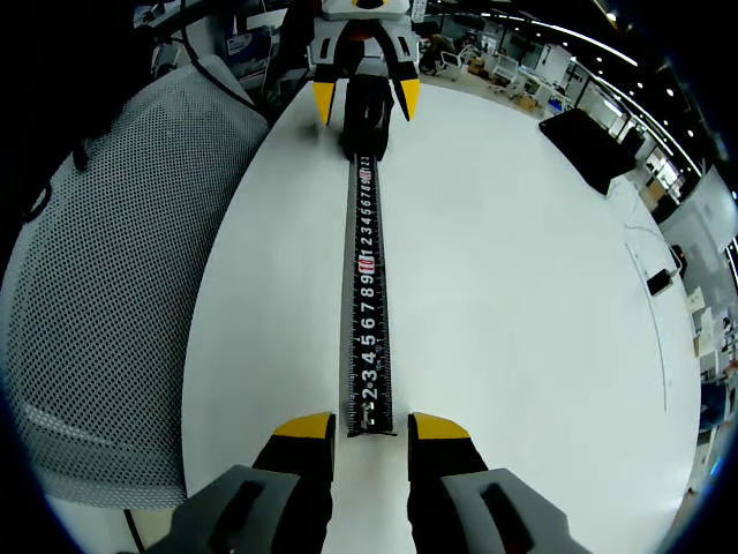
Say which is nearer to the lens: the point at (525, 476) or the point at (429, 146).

point at (525, 476)

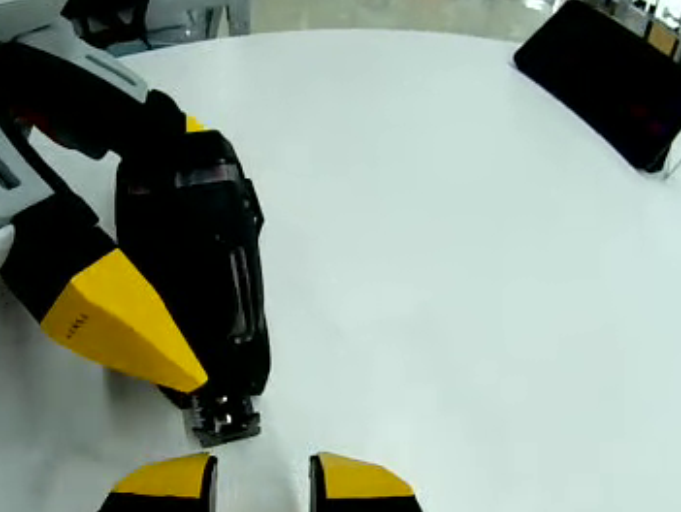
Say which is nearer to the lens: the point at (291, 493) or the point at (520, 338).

point at (291, 493)

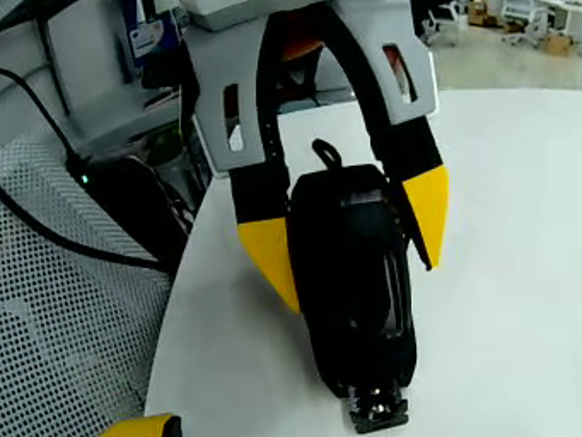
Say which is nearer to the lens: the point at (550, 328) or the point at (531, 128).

point at (550, 328)

